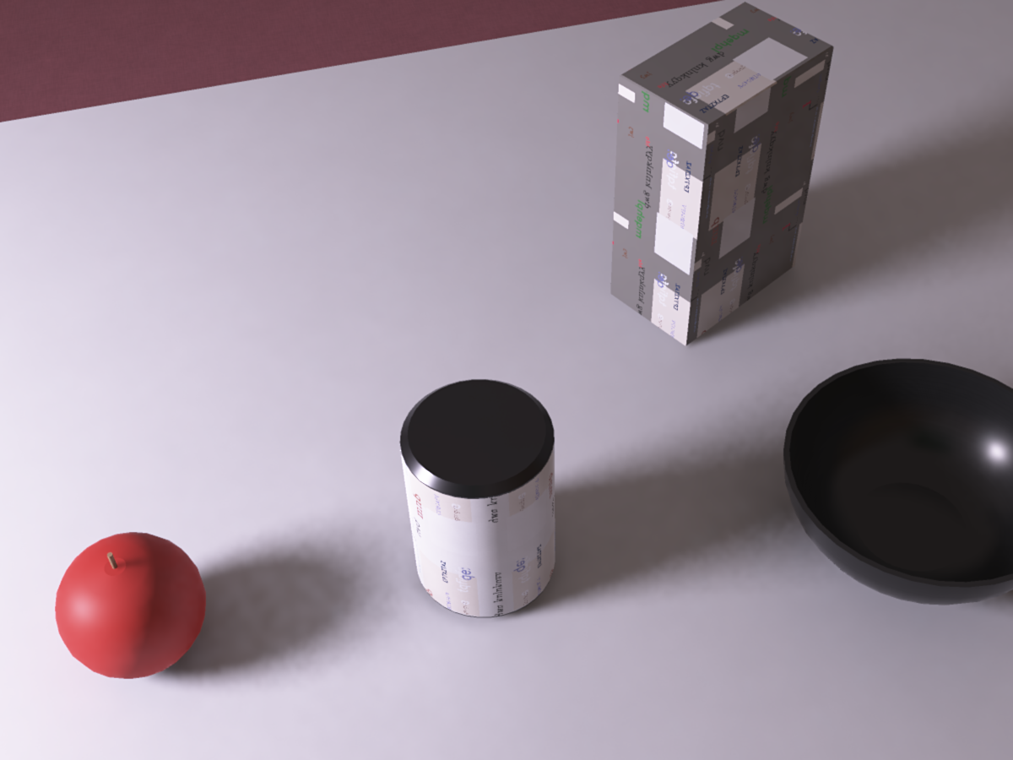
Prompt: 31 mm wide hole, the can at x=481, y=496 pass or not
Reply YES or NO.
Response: NO.

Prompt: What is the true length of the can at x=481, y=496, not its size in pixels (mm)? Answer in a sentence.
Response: The physical length of the can at x=481, y=496 comes to roughly 125 mm.

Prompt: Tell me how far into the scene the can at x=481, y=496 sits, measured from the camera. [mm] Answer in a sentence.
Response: The picture puts the can at x=481, y=496 at a depth of 608 mm.

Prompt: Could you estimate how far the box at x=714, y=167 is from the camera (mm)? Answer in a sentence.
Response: From where the picture was taken, the box at x=714, y=167 is about 719 mm away.

